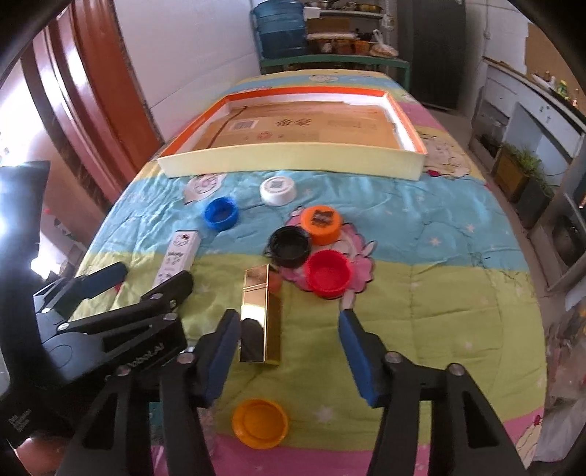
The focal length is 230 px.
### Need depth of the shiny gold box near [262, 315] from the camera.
Depth: 126 mm.

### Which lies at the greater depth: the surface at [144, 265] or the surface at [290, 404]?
I'd go with the surface at [144, 265].

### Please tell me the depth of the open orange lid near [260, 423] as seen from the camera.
Around 100 mm.

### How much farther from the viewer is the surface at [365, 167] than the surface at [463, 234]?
Looks like 43 mm.

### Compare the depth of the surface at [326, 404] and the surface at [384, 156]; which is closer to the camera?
Going with the surface at [326, 404].

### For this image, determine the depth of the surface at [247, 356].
Depth: 116 mm.

